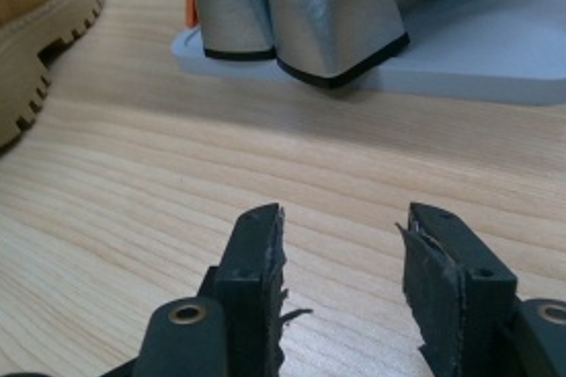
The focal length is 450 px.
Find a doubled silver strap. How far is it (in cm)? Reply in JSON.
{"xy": [339, 25], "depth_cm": 18.8}
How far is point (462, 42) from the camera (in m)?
0.209
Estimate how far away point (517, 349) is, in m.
0.065
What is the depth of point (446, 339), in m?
0.075
